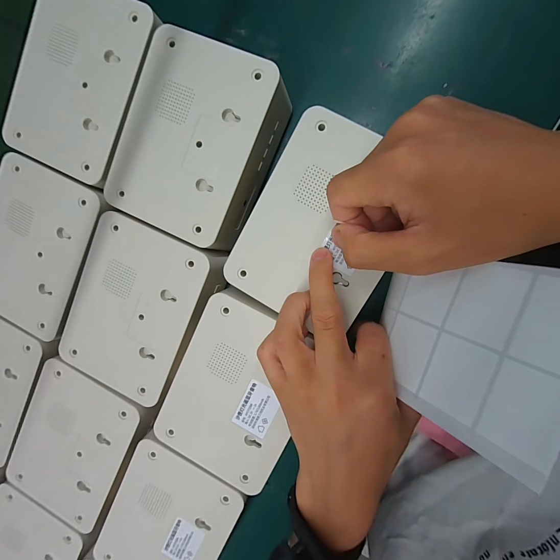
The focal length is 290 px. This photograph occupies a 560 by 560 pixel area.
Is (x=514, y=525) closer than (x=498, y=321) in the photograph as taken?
No

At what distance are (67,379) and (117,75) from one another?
25.4 centimetres

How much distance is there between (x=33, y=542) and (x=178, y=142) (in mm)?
387

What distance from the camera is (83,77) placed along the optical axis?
0.225 m

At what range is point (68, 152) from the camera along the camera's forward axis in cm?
23.2

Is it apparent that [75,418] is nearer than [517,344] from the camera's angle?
No

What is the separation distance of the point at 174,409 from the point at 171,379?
2.6cm

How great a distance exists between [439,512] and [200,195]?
36.6 cm

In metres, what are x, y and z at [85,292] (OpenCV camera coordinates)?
(-0.163, 0.010, 0.240)

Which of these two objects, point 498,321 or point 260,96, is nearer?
point 498,321

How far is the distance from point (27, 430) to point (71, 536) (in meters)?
0.104

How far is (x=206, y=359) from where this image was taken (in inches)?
8.85

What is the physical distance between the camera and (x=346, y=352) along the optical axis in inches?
7.03

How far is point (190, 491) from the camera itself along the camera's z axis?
240 mm

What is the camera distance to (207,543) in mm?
238

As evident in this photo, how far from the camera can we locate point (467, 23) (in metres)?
0.582

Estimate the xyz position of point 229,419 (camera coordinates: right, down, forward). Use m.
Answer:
(-0.040, 0.111, 0.227)

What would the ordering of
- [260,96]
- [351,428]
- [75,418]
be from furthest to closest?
[75,418], [260,96], [351,428]

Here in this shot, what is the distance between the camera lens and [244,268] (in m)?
0.216

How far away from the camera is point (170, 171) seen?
218 mm

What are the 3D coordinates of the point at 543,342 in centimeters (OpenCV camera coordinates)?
(12.1, 2.8, 13.1)

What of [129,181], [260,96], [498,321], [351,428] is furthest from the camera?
[129,181]

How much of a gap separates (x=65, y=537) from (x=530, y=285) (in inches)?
16.23
